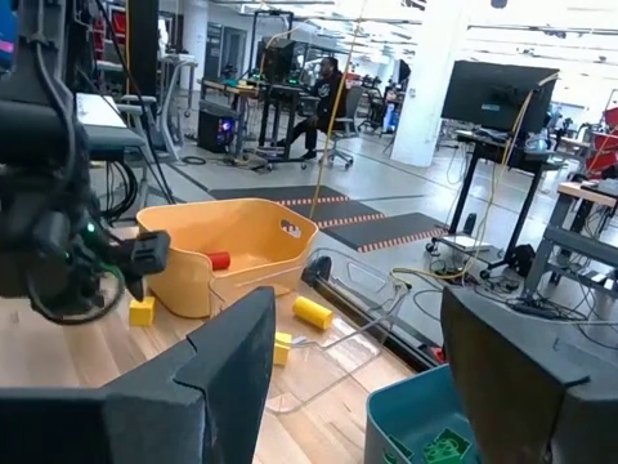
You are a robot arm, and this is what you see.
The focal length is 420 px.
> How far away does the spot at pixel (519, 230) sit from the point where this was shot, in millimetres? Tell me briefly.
The range from the camera to the spot at pixel (519, 230) is 3305 mm.
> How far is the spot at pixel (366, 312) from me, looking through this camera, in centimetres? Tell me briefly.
In camera coordinates, the spot at pixel (366, 312) has a depth of 70.7 cm.
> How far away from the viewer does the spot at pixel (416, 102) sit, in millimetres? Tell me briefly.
The range from the camera to the spot at pixel (416, 102) is 5677 mm.
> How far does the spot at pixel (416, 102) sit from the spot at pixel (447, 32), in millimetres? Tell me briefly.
Going straight from the spot at pixel (447, 32) to the spot at pixel (416, 102) covers 919 mm.
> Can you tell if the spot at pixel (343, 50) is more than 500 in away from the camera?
No
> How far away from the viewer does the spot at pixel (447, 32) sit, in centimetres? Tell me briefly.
Measured from the camera, the spot at pixel (447, 32) is 526.5 cm away.
